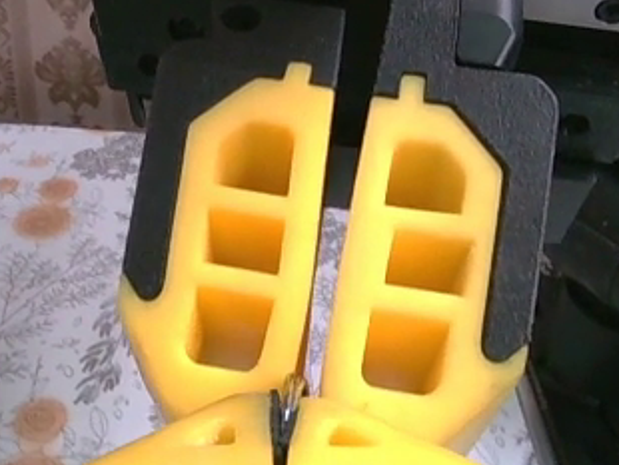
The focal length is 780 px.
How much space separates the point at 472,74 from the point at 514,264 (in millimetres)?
28

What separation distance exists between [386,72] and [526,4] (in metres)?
0.035

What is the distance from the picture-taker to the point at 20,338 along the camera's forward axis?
454 millimetres

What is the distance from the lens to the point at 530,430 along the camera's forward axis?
17.38 inches

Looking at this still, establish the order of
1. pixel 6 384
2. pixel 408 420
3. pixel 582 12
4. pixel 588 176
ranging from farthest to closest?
pixel 6 384
pixel 588 176
pixel 582 12
pixel 408 420

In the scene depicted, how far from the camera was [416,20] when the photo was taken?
11.4cm

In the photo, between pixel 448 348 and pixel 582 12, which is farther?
pixel 582 12

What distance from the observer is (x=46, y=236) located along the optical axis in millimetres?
532

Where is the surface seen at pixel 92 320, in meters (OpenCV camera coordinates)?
(-0.132, 0.053, 0.473)

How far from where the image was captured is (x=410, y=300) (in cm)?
10.5

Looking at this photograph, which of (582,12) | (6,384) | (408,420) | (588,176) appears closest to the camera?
(408,420)

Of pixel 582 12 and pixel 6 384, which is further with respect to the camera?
pixel 6 384

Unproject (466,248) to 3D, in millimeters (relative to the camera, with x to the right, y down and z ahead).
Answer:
(21, 2, 108)

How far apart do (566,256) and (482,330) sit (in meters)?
0.312

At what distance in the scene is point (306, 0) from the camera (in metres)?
0.122

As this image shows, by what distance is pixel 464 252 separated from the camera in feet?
0.355

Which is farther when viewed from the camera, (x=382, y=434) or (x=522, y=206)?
(x=522, y=206)

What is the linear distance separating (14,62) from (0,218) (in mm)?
201

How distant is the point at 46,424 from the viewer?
0.409 metres

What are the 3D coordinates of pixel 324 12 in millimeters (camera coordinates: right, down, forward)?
(2, -34, 118)

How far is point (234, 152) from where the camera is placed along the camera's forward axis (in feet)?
0.369

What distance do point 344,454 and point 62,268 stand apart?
0.460m
